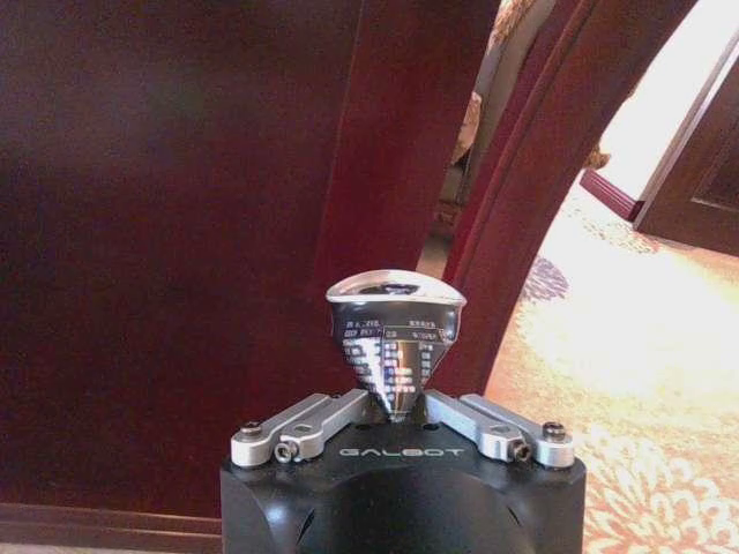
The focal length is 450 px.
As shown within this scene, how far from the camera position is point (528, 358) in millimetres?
954

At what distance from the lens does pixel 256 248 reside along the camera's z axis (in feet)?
2.58

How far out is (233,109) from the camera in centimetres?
66.4

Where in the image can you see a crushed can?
[393, 329]

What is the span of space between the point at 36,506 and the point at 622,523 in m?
0.76

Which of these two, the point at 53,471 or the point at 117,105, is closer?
the point at 53,471

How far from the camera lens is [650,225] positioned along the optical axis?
1.77m

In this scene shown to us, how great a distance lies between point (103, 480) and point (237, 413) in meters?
0.17

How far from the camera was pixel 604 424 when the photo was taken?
83.1 centimetres

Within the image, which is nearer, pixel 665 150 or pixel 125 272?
pixel 125 272

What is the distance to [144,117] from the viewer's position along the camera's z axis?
664 millimetres

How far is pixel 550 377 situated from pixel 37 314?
3.017 ft

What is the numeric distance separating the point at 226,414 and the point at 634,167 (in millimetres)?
1945

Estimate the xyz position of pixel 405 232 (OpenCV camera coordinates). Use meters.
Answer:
(0.072, -0.080, 0.773)

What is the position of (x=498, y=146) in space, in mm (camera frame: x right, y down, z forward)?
(105, -105, 352)

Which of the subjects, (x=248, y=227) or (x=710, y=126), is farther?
(x=710, y=126)

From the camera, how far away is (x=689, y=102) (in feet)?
5.36

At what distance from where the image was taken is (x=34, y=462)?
1.660 feet
